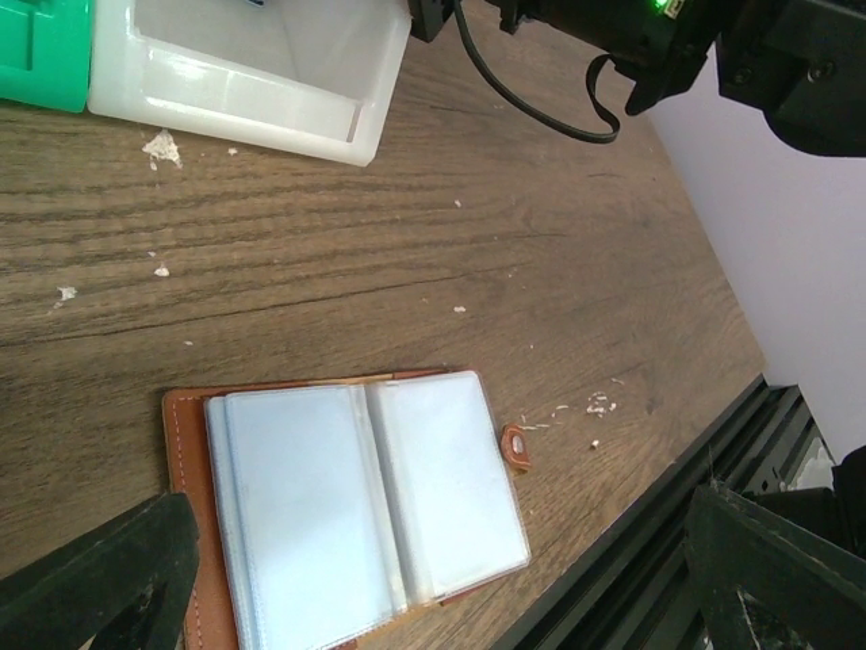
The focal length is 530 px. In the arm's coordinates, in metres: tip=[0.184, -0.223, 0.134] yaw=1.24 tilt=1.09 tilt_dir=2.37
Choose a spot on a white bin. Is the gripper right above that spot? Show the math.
White bin: pixel (284, 46)
Going straight down, the gripper lands at: (221, 564)
Error right in the picture: about -0.015 m (measured parallel to the ground, though from here the point appears right of the landing spot)
Error up in the picture: about 0.259 m
Picture right, in the arm's axes = (cos(yaw), sin(yaw)) = (cos(1.24), sin(1.24)) = (0.325, 0.946)
Picture up, in the arm's axes = (-sin(yaw), cos(yaw)) = (-0.946, 0.325)
Move = error right * picture right + error up * picture up = -0.015 * (0.325, 0.946) + 0.259 * (-0.946, 0.325) = (-0.250, 0.070) m
New position = tip + move = (0.184, -0.223) + (-0.250, 0.070) = (-0.066, -0.153) m
Distance to move = sqrt((-0.250)^2 + 0.070^2) = 0.260 m
Lined up (within 0.02 m)? 0.260 >= 0.02, so no
